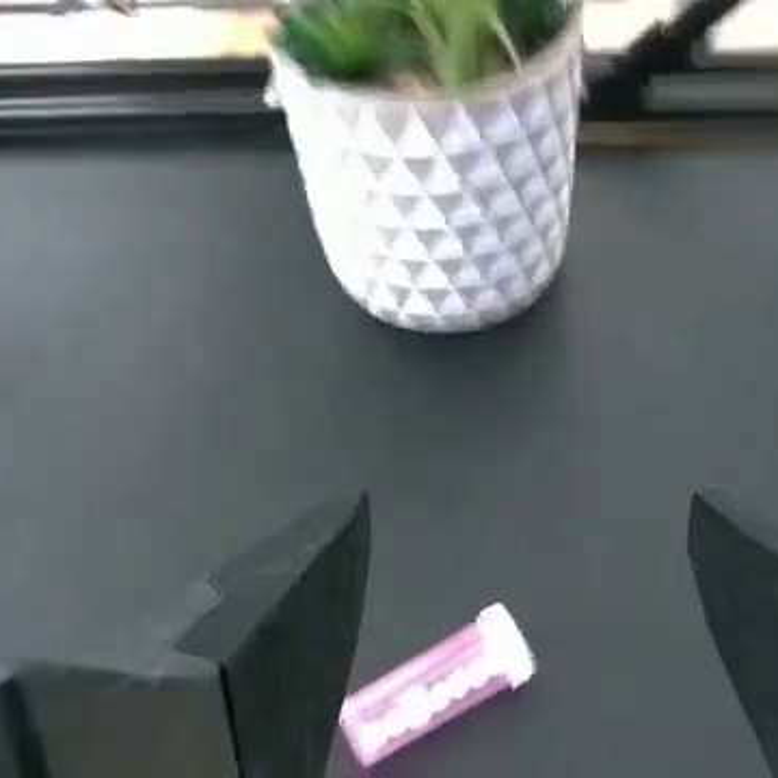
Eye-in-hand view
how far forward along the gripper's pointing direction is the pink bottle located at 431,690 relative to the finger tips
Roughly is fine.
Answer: 4in
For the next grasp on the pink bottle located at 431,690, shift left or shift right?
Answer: left
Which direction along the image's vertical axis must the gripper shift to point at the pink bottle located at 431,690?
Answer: down
